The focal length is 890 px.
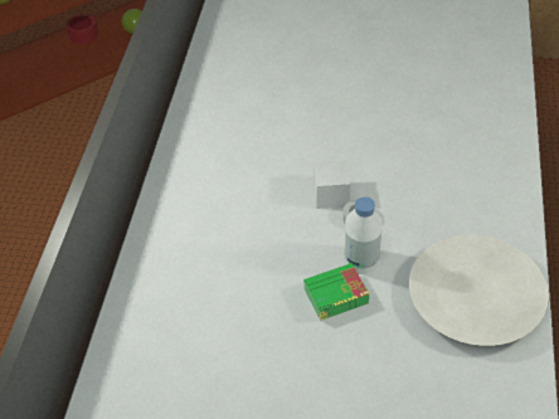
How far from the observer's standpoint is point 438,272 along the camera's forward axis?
1.398 meters

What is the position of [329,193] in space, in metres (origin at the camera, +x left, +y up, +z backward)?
(-0.083, 0.027, -1.478)

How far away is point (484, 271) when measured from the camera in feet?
4.596

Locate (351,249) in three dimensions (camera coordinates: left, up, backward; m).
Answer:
(-0.112, -0.062, -1.374)

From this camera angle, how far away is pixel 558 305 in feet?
7.123

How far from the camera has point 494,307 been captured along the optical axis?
135.4cm

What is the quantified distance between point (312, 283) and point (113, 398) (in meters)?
0.340

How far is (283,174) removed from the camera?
61.50 inches

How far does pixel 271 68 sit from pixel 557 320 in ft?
3.154

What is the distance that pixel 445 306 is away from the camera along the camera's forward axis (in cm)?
135.9

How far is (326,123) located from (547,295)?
52.6 centimetres

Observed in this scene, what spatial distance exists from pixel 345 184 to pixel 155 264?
1.107 feet

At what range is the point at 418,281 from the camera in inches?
54.16

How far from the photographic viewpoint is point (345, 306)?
1.351 meters

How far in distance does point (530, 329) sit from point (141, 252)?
0.624 metres

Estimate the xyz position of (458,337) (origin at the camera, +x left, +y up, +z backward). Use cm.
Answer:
(-26.3, -18.8, -129.9)

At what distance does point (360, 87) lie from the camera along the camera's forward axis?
170.9 centimetres
